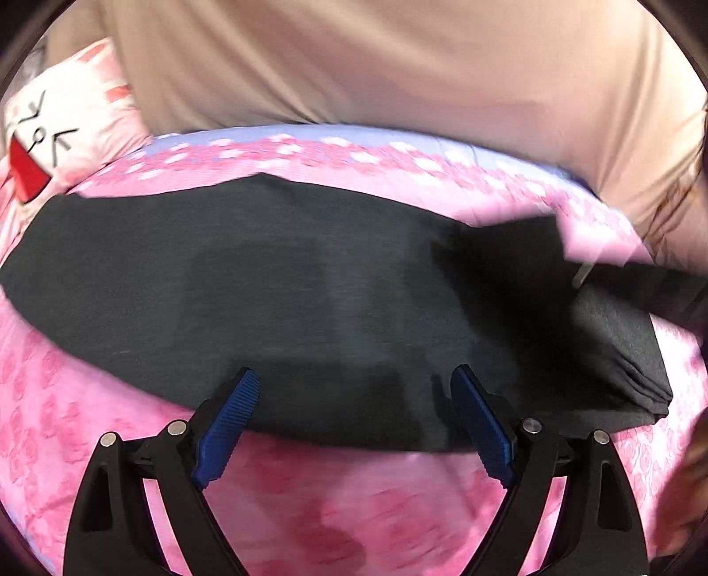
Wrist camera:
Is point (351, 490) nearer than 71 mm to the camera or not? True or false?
False
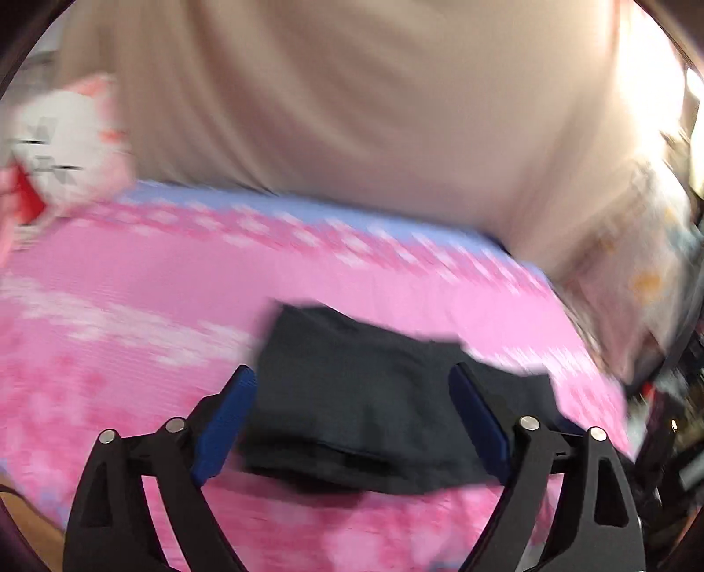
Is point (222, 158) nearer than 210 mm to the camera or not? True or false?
False
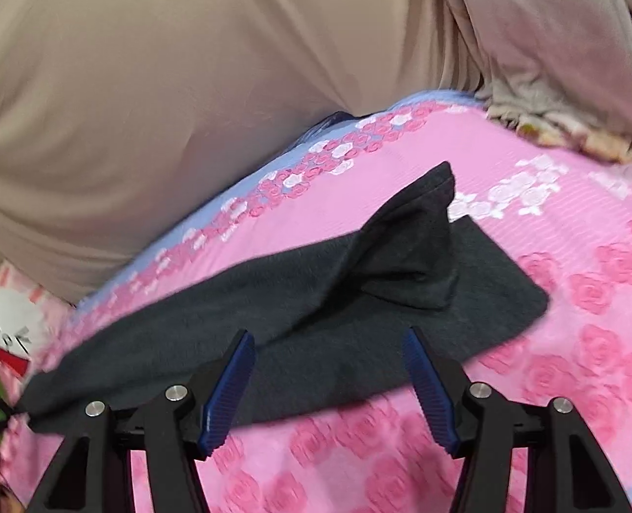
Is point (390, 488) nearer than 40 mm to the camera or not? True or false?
False
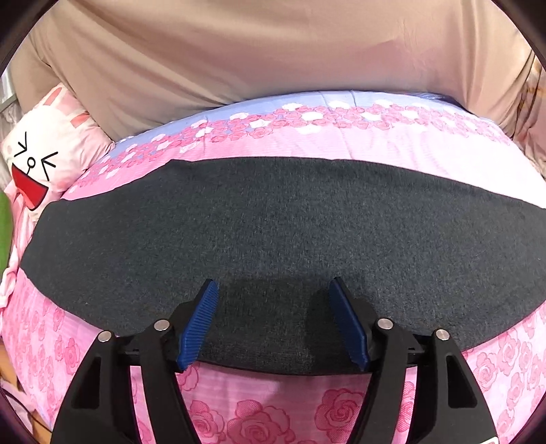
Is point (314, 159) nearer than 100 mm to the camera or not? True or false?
False
